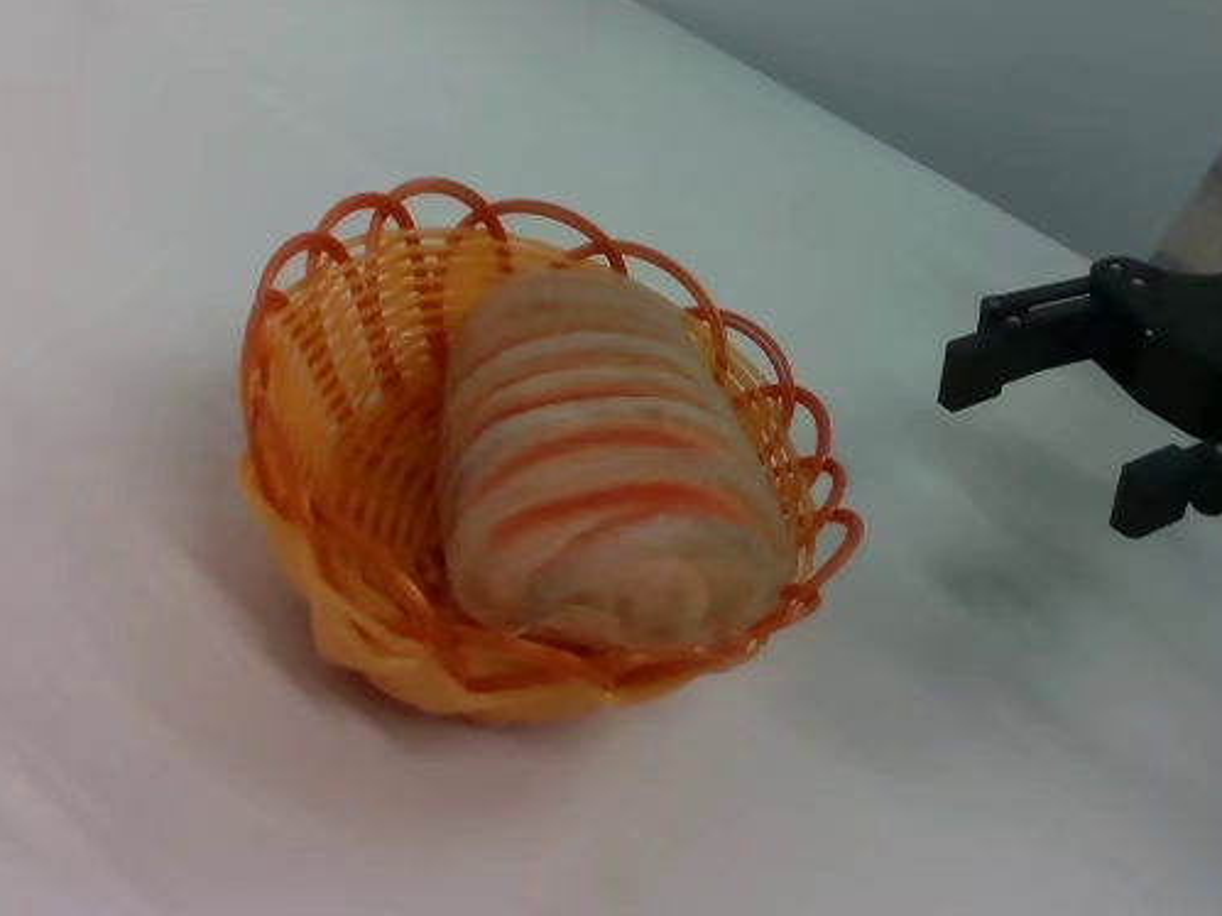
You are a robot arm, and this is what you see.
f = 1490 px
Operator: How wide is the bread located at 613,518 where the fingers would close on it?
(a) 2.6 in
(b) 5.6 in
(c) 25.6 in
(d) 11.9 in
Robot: (a)
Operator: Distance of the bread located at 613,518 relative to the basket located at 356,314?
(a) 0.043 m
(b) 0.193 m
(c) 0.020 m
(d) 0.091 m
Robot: (d)
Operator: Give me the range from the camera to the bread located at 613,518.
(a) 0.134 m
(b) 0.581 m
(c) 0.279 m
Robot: (c)
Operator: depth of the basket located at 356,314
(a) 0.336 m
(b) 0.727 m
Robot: (a)
